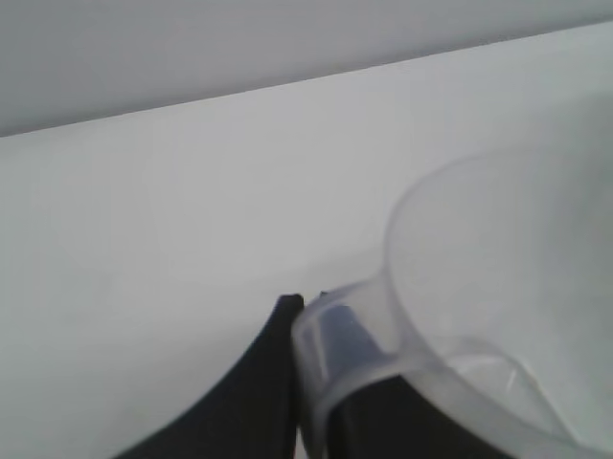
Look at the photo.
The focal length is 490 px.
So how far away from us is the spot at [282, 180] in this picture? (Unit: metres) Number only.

0.256

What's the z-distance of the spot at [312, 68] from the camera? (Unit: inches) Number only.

13.5

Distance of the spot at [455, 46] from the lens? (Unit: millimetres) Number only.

367

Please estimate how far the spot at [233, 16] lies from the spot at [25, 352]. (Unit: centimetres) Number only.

22.1

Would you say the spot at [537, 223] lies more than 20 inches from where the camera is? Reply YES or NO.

NO

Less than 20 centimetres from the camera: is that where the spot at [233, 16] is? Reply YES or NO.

NO

